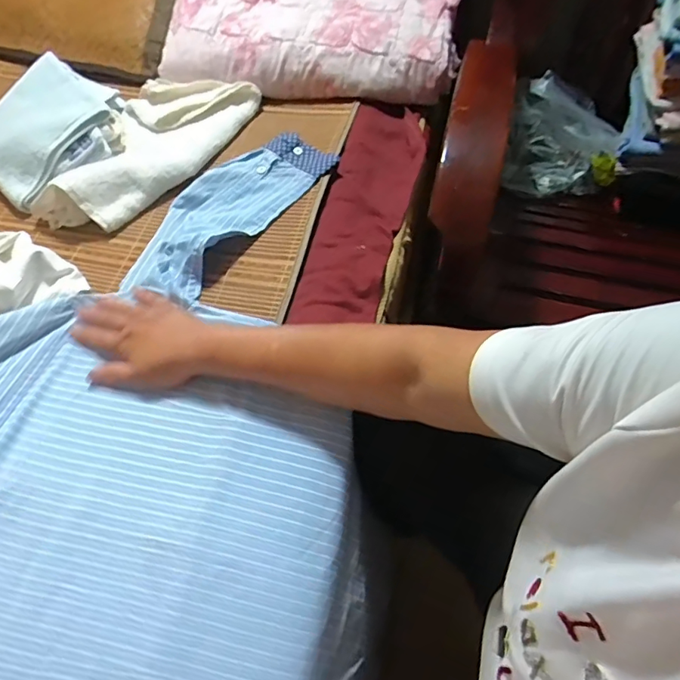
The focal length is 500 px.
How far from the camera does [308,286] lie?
0.601m

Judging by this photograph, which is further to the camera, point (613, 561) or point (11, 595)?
point (11, 595)

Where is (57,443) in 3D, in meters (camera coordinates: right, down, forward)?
(-0.283, 0.103, 0.503)

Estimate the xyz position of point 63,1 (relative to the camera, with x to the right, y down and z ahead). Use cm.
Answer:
(-47.4, -57.9, 86.2)

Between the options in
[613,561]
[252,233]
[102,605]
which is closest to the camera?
[613,561]

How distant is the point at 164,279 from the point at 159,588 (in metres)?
0.340

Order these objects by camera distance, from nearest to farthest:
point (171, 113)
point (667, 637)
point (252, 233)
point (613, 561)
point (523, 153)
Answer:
1. point (667, 637)
2. point (613, 561)
3. point (252, 233)
4. point (171, 113)
5. point (523, 153)

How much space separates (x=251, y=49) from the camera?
761 millimetres

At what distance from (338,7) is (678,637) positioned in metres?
0.845

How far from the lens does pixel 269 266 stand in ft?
2.010

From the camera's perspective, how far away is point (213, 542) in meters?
0.436

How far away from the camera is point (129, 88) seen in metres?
0.822

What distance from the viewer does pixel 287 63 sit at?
0.757 metres

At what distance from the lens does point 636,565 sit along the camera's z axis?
0.872 ft

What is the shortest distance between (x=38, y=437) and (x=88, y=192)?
32.3cm

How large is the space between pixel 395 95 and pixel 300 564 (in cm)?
66.9

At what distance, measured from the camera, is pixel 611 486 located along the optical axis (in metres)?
0.278

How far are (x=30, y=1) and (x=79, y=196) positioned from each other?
0.520 metres

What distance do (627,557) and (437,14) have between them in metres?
0.781

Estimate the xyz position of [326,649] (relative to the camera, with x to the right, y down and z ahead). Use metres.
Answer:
(-0.011, 0.268, 0.436)

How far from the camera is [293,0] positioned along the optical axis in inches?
31.47

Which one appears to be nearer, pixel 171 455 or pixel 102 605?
pixel 102 605
